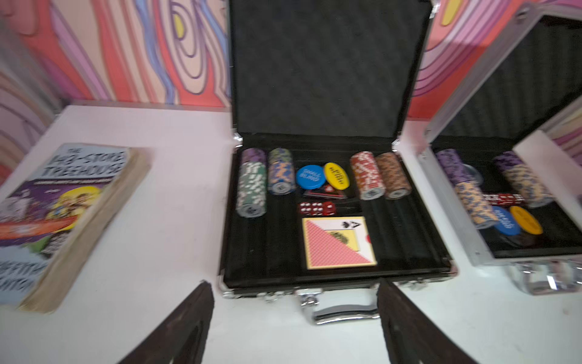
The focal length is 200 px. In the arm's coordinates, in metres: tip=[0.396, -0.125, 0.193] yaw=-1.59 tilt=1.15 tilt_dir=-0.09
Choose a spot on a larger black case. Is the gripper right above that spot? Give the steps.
Larger black case: pixel (317, 69)
Going straight down, the gripper lands at: (268, 329)
Error right in the picture ≈ 0.046 m
Error up in the picture ≈ 0.305 m
Picture right, in the arm's axes = (cos(yaw), sin(yaw)) = (cos(-1.59), sin(-1.59)) = (-0.019, -1.000)
Picture up, in the arm's axes = (-sin(yaw), cos(yaw)) = (1.000, -0.019)
Move = error right × picture right + error up × picture up = 0.046 × (-0.019, -1.000) + 0.305 × (1.000, -0.019) = (0.304, -0.052) m
Goal = tip + move = (0.396, -0.125) + (0.304, -0.052) = (0.700, -0.177) m
Length of the move = √(0.304² + (-0.052)²) = 0.308 m
Lined up (within 0.02 m)? 0.308 ≥ 0.02, so no
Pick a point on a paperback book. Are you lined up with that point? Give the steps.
Paperback book: pixel (62, 214)
Going straight down, the gripper lands at: (268, 329)
Error right in the picture ≈ -0.258 m
Error up in the picture ≈ 0.103 m
Picture right, in the arm's axes = (cos(yaw), sin(yaw)) = (cos(-1.59), sin(-1.59)) = (-0.019, -1.000)
Picture up, in the arm's axes = (-sin(yaw), cos(yaw)) = (1.000, -0.019)
Move = error right × picture right + error up × picture up = -0.258 × (-0.019, -1.000) + 0.103 × (1.000, -0.019) = (0.108, 0.256) m
Goal = tip + move = (0.396, -0.125) + (0.108, 0.256) = (0.504, 0.131) m
Length of the move = √(0.108² + 0.256²) = 0.278 m
Lined up (within 0.02 m)? 0.278 ≥ 0.02, so no
